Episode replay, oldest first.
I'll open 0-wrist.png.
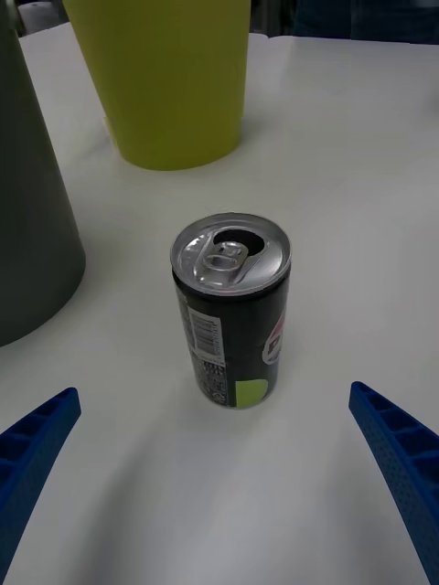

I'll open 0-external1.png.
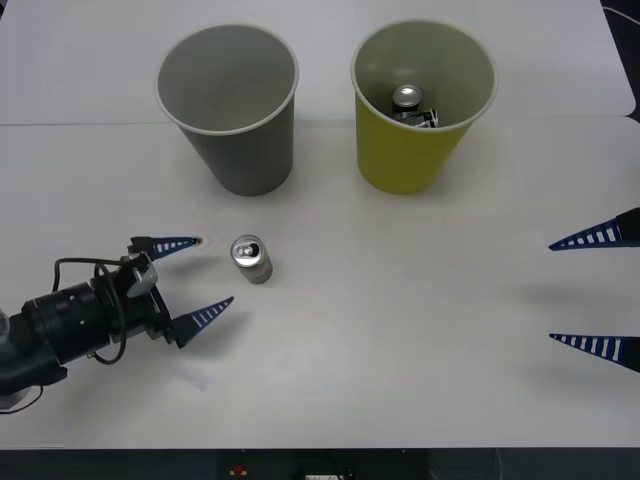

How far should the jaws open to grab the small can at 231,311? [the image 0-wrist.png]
Approximately 49 millimeters

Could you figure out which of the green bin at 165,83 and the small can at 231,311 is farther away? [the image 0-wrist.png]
The green bin

